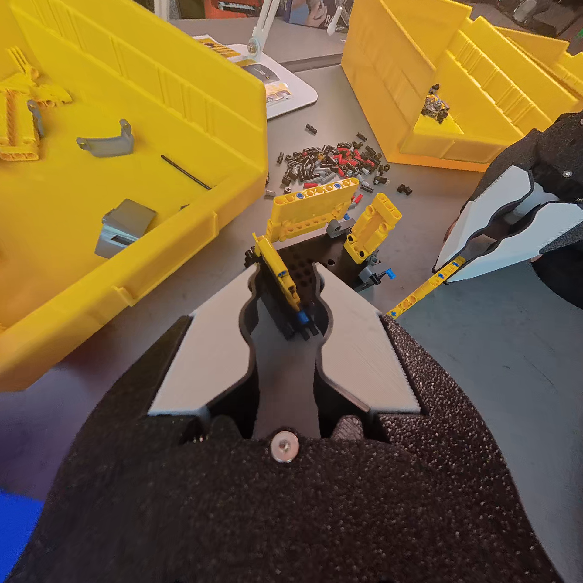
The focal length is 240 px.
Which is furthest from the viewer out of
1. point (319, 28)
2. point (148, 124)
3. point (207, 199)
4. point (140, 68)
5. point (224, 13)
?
point (224, 13)

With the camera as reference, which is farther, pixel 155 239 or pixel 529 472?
pixel 529 472

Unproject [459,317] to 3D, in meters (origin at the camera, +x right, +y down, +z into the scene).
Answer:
(0.163, 0.025, 0.237)

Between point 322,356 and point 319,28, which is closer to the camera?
point 322,356

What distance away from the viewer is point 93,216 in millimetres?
199

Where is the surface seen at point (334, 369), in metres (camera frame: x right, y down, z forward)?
(0.013, 0.024, 0.074)

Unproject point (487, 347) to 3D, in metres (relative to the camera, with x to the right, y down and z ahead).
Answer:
(0.183, 0.052, 0.228)

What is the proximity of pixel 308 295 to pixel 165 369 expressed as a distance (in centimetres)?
11.9

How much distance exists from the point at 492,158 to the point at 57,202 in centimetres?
48.5

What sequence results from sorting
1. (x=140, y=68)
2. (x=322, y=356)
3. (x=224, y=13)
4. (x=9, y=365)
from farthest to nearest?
1. (x=224, y=13)
2. (x=140, y=68)
3. (x=9, y=365)
4. (x=322, y=356)

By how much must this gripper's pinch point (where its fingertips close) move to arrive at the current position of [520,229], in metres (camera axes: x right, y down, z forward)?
(0.180, -0.034, 0.040)

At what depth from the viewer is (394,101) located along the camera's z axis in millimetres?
304

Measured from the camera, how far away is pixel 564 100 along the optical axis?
0.987 feet

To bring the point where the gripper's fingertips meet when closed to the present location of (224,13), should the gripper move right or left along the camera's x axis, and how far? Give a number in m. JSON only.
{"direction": "left", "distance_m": 0.401}

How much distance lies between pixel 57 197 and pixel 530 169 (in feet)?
1.252

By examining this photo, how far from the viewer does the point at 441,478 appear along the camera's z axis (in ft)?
0.157

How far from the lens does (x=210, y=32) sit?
15.45 inches

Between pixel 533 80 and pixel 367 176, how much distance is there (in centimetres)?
27.1

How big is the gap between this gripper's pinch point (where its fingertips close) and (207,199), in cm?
8.0

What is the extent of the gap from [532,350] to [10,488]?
39.5 cm

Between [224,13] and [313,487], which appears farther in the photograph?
[224,13]

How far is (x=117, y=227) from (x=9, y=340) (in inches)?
3.78

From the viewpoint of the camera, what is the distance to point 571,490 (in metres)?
0.183

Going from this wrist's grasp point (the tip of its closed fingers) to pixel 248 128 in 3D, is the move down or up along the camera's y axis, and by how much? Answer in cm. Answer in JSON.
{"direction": "up", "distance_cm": 10.5}

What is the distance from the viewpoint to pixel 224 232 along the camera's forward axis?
0.734ft

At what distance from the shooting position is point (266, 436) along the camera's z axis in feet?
0.518

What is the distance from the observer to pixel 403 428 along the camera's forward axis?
2.34 inches
